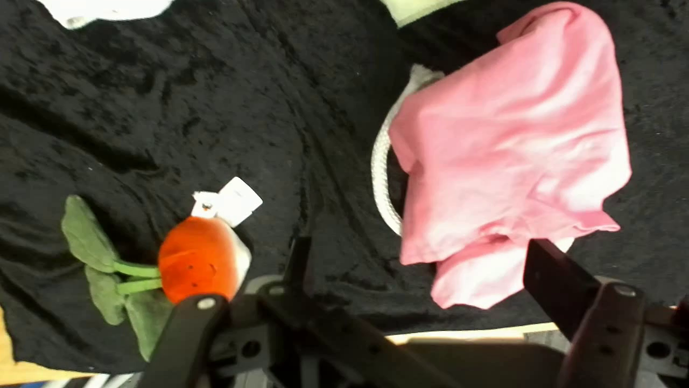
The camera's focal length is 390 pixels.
Comparing how far pixel x=205, y=150 and pixel x=577, y=99 are from the camera, the farther is pixel x=205, y=150.
Comparing how far pixel x=145, y=74 and pixel x=323, y=292 are from the camera, the farther is pixel x=323, y=292.
The range from the camera to pixel x=377, y=162 is 34.7 cm.
From the viewpoint of this photo, pixel x=396, y=185 is 35.9 cm away.
Relative to the camera, pixel x=227, y=277 sits at a depth of 34.1 cm.
The distance from pixel x=377, y=162 to pixel x=323, y=292 is 15.4 cm.
